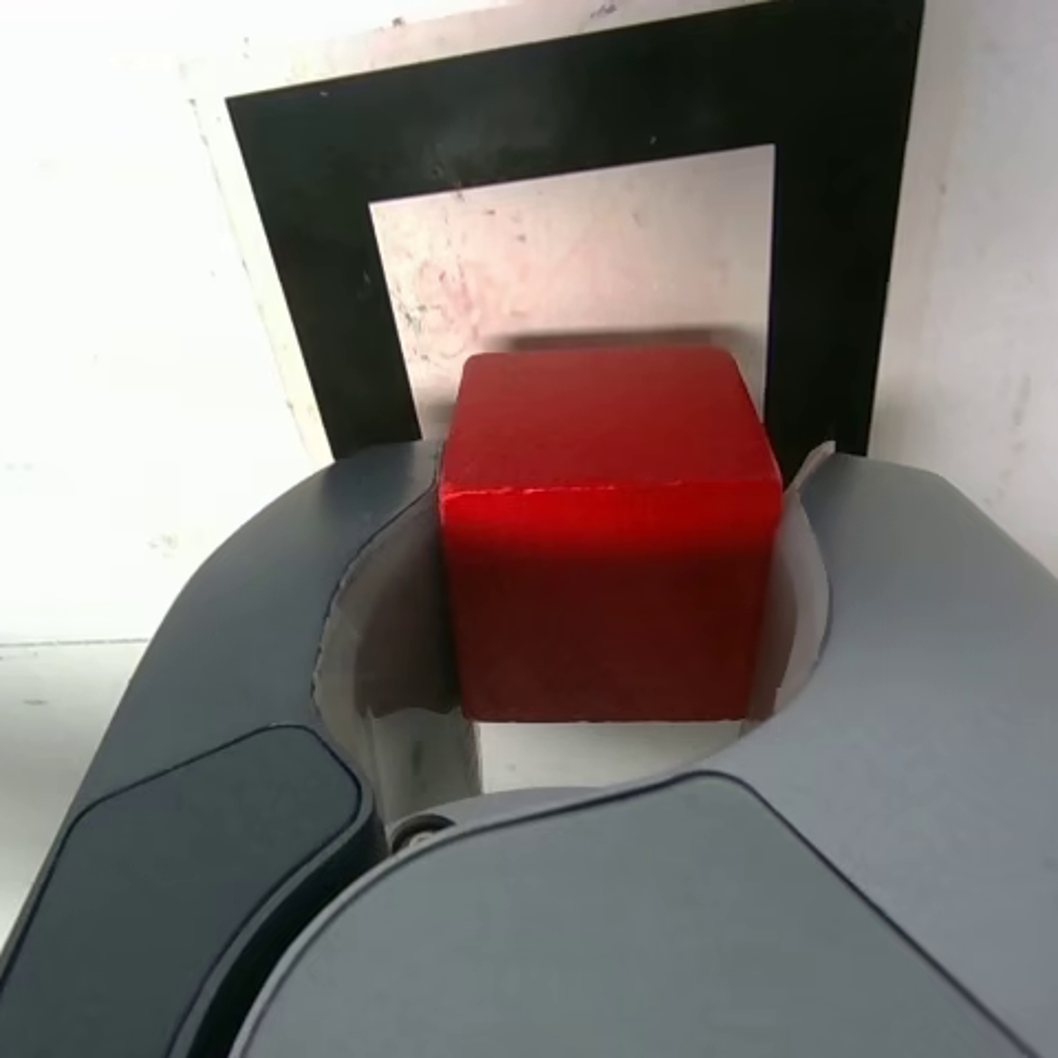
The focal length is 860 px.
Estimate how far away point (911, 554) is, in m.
0.083
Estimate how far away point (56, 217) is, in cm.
14.2
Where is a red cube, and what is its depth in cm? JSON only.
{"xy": [611, 486], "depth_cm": 9.8}
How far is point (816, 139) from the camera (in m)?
0.123
